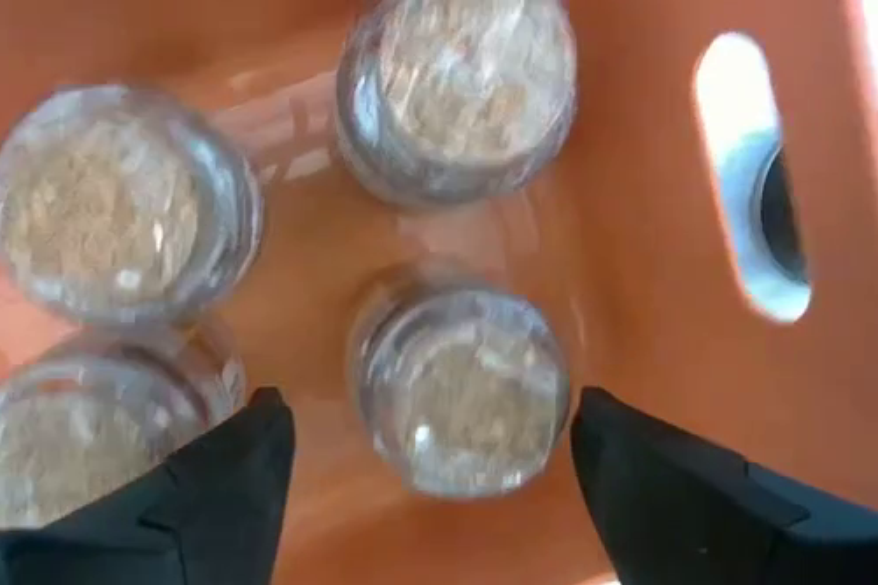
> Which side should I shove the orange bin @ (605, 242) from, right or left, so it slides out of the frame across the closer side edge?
Left.
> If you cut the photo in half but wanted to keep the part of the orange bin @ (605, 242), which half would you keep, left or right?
Right.
